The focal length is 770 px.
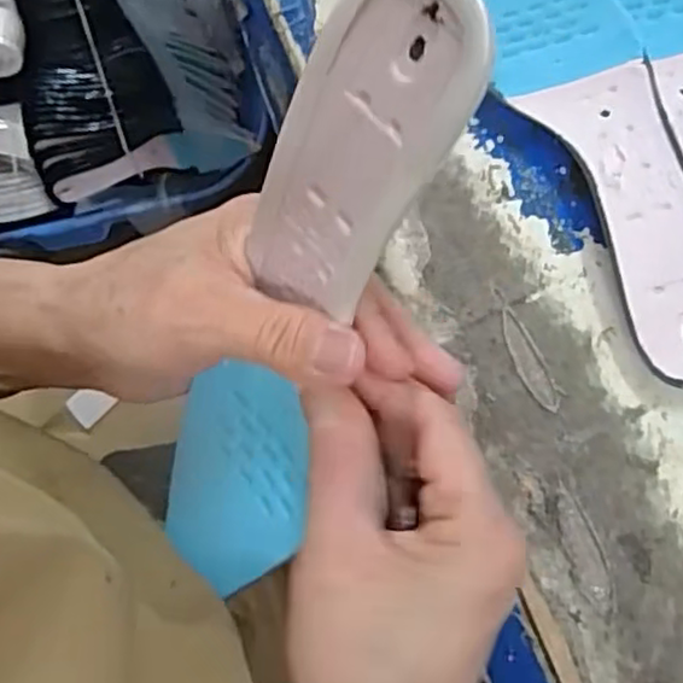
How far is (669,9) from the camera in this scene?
341 millimetres

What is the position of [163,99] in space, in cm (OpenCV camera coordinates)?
(-22.7, -31.2, 98.8)

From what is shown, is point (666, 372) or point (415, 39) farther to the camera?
point (666, 372)

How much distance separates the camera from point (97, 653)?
8.66 inches

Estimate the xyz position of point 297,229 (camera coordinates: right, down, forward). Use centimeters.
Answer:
(-1.3, -3.6, 24.3)

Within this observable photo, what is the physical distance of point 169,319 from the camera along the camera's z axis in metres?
0.25

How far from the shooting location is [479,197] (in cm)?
36.4

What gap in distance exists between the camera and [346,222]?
225 millimetres

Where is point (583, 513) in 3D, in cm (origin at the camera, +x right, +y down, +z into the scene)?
(10.0, 7.0, 31.9)

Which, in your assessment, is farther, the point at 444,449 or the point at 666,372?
the point at 666,372

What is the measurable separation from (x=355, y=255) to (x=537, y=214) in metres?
0.16

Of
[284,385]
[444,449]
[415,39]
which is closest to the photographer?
[415,39]

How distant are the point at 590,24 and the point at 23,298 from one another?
27.3 cm

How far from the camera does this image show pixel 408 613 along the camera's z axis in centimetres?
22.4

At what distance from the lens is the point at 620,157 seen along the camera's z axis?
32.8cm

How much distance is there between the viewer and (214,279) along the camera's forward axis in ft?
0.83

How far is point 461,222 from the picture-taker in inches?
14.26

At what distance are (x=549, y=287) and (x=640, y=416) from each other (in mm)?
69

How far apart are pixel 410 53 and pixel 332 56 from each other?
0.086 ft

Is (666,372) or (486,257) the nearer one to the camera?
(666,372)

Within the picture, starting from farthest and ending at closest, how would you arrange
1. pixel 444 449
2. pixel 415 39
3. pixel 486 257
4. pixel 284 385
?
1. pixel 486 257
2. pixel 284 385
3. pixel 444 449
4. pixel 415 39

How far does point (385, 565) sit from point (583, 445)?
133mm

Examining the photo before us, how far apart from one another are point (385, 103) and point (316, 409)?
0.10 metres
